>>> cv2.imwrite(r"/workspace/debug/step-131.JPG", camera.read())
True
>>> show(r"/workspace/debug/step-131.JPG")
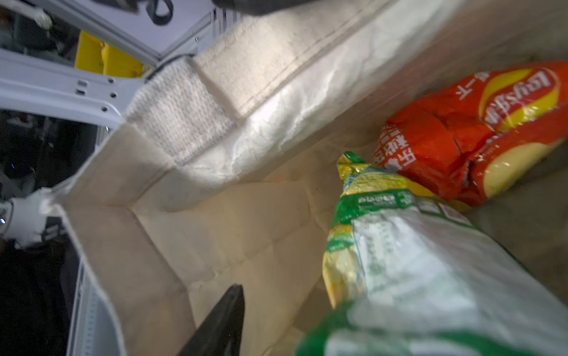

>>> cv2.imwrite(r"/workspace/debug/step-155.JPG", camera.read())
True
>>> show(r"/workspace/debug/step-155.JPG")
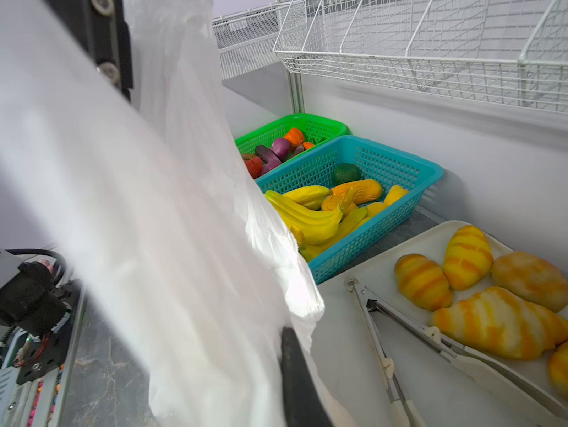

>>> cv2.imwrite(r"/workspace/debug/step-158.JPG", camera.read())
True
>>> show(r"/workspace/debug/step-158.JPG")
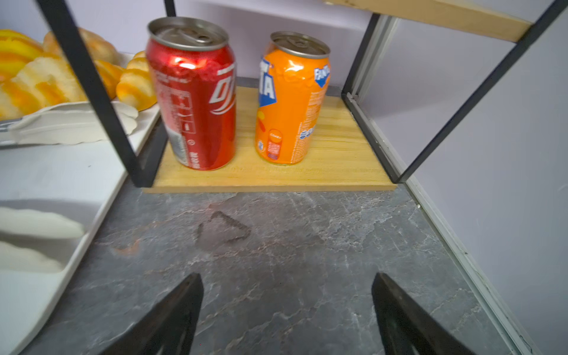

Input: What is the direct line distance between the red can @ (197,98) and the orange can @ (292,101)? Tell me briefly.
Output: 3.0 inches or so.
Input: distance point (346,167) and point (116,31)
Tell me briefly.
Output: Around 16.9 inches.
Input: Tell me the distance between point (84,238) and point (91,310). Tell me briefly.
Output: approx 1.9 inches
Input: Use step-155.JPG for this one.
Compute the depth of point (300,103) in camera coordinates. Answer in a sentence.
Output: The depth is 32.3 inches.
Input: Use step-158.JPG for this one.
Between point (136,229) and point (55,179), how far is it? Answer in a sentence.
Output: That's roughly 3.7 inches.
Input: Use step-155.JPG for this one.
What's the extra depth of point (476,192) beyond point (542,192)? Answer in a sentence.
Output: Point (476,192) sits 3.1 inches further back.
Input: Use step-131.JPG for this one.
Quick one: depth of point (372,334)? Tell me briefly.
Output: Looks like 2.8 inches.
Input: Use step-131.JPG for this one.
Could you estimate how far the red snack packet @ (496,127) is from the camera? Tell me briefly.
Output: Roughly 5.2 inches from the viewpoint.
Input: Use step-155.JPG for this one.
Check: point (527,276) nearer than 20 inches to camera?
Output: Yes
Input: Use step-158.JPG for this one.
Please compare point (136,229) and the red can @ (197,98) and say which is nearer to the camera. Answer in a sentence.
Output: The red can @ (197,98) is nearer the lens.
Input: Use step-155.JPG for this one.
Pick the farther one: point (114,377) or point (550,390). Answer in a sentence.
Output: Point (114,377) is farther.
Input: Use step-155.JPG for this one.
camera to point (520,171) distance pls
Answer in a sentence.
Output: The depth is 14.8 inches.
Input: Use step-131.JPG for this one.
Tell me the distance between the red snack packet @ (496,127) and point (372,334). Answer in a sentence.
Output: They're about 5.3 inches apart.
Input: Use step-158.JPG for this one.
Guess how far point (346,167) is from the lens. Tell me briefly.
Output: 10.1 inches or so.
